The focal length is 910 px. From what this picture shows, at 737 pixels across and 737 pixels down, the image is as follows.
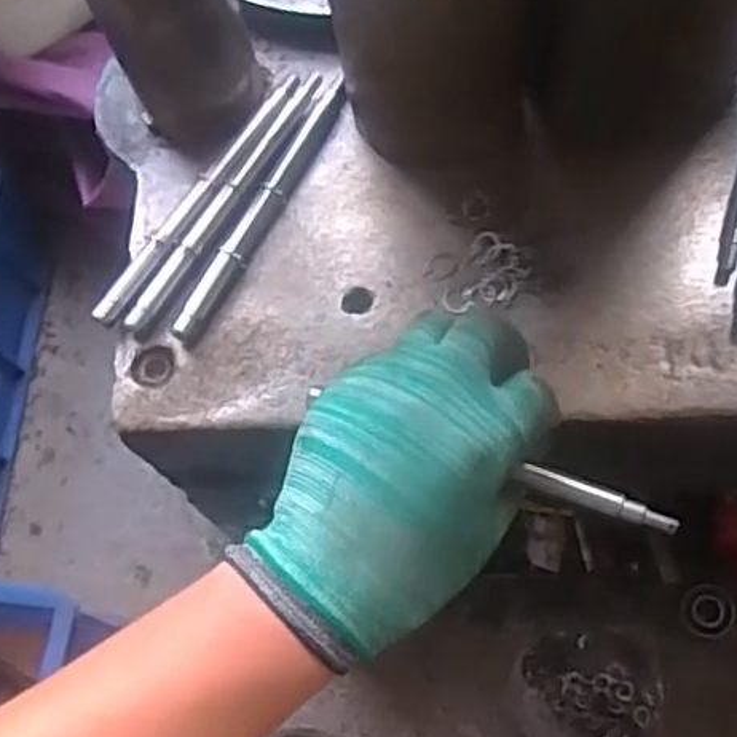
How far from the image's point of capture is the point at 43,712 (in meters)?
0.320

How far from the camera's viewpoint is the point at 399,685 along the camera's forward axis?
79.0 cm

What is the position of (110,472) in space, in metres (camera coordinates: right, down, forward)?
(-0.244, 0.100, 0.887)

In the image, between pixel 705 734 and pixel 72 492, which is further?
pixel 72 492

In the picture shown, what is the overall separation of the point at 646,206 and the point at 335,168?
159 millimetres

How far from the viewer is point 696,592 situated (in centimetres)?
77.4

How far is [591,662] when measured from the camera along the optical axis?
0.752m

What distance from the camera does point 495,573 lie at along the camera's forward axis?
0.796 metres

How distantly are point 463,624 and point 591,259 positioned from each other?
1.478 feet

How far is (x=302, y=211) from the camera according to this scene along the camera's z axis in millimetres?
469

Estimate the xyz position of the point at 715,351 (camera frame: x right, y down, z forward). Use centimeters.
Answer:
(16.3, -0.8, 41.6)

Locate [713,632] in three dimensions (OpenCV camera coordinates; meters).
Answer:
(0.300, 0.229, 0.757)

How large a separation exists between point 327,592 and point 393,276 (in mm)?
170

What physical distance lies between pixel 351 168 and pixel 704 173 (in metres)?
0.179

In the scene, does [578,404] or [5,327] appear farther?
[5,327]

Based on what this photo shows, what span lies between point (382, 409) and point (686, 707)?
1.838 ft

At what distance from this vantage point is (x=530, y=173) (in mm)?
458

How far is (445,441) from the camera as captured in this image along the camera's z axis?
1.078ft

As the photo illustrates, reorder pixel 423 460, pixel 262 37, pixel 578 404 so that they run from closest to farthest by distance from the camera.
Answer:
pixel 423 460 → pixel 578 404 → pixel 262 37

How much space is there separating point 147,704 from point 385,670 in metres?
0.505

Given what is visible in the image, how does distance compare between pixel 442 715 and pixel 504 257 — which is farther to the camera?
pixel 442 715

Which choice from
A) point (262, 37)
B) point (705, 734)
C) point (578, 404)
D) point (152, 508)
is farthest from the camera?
point (152, 508)

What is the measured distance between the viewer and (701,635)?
0.759m
